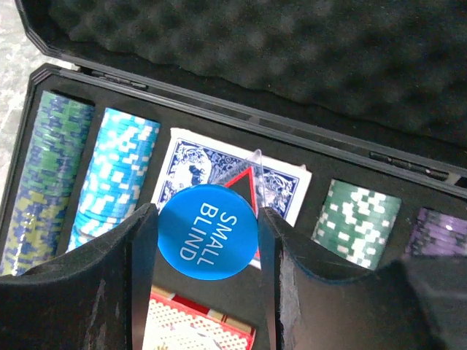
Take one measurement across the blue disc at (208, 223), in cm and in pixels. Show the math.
Physical span: about 4.7 cm
Edges: (208, 184), (208, 280)
Span in pixels = 280 - 184 = 96 px
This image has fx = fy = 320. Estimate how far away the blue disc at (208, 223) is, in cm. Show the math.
Distance = focal length * physical span / span in pixels = 320 * 4.7 / 96 = 15.7 cm
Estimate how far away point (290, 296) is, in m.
0.074
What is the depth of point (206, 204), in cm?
14.4
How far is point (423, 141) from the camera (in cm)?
18.0
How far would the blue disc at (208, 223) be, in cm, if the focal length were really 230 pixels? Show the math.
Distance = focal length * physical span / span in pixels = 230 * 4.7 / 96 = 11.3 cm
